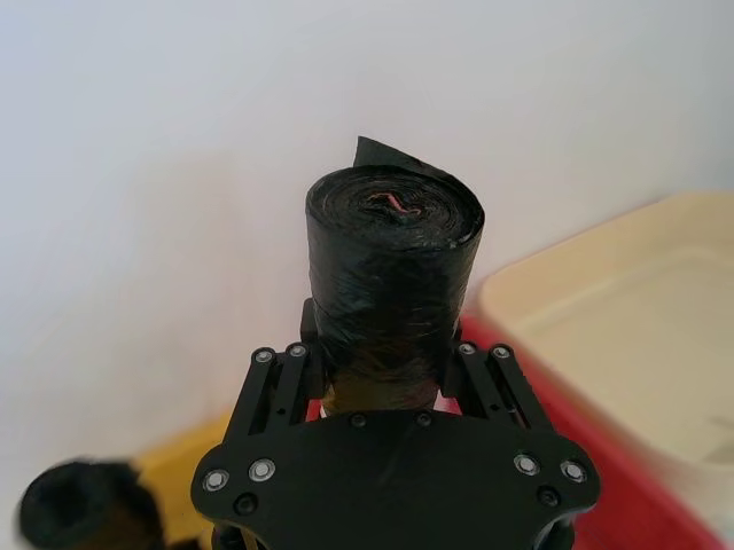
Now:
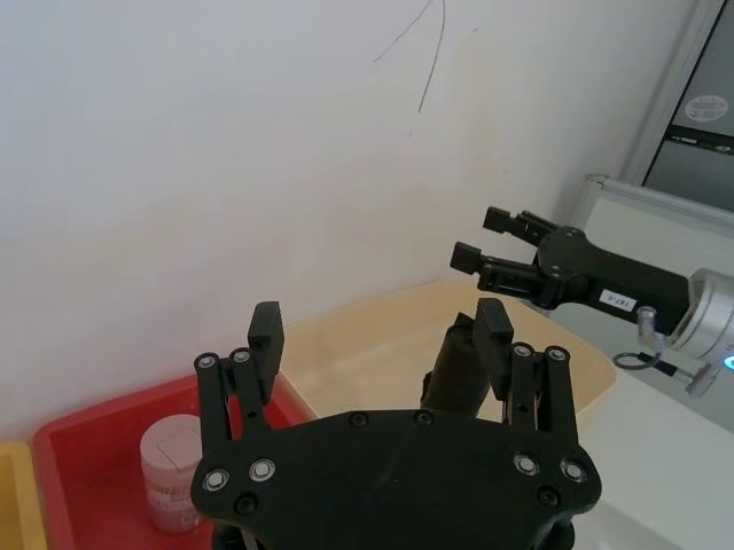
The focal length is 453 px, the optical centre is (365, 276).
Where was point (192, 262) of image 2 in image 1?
hidden
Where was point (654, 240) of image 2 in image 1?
out of view
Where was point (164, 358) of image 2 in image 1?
hidden
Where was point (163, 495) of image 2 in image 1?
hidden
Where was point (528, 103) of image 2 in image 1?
out of view
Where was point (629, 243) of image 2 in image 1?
out of view
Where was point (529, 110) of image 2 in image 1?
out of view
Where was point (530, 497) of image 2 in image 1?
on the gripper
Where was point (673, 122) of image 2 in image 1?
out of view
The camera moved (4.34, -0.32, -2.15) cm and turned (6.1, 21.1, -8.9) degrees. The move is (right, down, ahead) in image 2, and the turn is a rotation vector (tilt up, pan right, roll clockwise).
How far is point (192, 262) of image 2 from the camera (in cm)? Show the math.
Same point in image 1: hidden, so can't triangulate
Depth: about 37.4 cm
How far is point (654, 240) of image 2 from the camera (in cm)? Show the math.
Same point in image 1: out of view, so can't triangulate
Depth: about 76.0 cm
